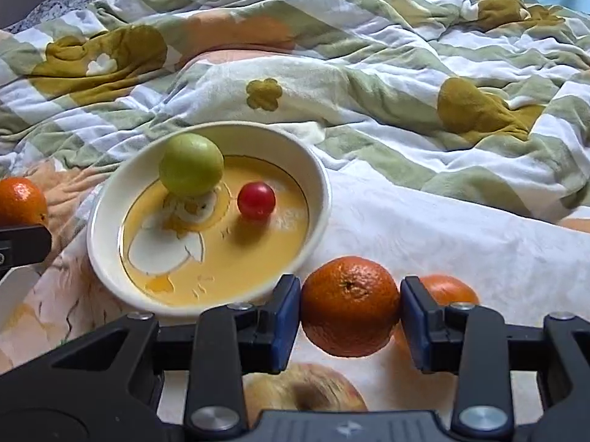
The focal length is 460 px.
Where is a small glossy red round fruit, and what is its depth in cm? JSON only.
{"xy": [257, 201], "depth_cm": 34.1}
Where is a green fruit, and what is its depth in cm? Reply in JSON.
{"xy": [193, 164], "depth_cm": 34.9}
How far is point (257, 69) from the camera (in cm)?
78.0
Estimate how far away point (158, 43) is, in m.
0.889
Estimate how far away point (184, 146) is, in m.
0.351
